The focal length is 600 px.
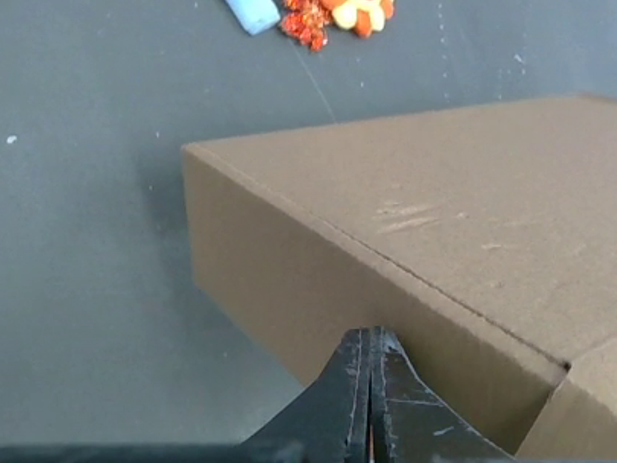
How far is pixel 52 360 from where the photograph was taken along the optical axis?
0.25 meters

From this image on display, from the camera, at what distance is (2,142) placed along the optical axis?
0.27 metres

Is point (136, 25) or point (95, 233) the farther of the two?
point (136, 25)

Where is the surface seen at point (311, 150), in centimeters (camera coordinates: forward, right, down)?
(22.6, 0.2, -3.0)

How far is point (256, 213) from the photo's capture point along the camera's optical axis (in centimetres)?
18.9

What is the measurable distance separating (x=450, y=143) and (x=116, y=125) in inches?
6.22

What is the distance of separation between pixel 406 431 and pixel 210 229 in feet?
0.49

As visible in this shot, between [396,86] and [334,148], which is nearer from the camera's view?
[334,148]

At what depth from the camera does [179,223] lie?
11.67 inches

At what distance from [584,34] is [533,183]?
41.2cm

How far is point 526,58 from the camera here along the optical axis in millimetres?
474

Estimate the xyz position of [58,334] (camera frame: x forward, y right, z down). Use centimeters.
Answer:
(25.8, -10.4, 4.4)

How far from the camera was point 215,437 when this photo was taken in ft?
0.91

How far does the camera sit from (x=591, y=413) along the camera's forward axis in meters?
0.10

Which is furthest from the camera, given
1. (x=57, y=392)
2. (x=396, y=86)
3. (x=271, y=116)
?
(x=396, y=86)

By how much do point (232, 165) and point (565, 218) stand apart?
0.361ft

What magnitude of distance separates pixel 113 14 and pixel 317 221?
0.652 ft

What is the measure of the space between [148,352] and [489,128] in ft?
0.60

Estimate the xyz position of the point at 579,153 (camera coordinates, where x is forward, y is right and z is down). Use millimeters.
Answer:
(230, 108, -32)

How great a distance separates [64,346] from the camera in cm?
25.8

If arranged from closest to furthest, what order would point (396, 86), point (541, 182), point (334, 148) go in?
point (541, 182)
point (334, 148)
point (396, 86)

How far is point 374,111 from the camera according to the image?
37.7 centimetres

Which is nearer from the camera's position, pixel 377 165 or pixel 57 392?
pixel 377 165
